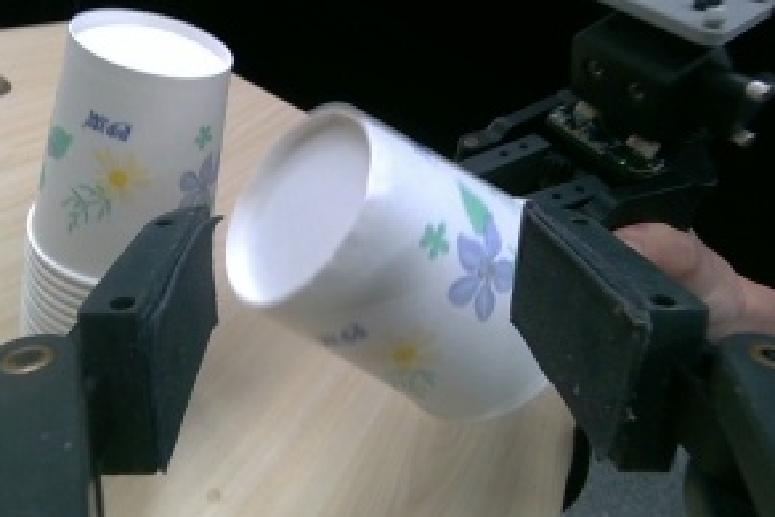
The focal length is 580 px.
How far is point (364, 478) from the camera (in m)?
0.29
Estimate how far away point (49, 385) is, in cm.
6.2
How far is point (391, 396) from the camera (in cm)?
34.3
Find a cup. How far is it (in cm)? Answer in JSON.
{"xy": [136, 125], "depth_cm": 17.9}
